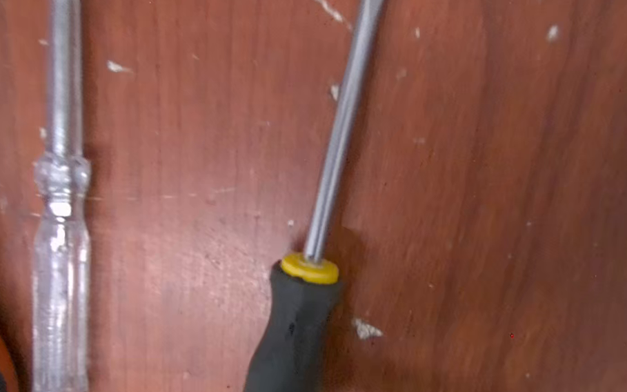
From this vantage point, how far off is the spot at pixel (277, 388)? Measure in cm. The depth is 10.7cm.
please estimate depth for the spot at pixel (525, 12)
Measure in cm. That's 9.9cm.
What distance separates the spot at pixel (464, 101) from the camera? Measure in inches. Approximately 4.1in.
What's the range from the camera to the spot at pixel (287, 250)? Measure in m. Somewhere near 0.118m.
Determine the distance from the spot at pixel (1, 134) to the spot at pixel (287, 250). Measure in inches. approx 3.2in
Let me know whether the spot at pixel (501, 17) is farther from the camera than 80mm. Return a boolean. true
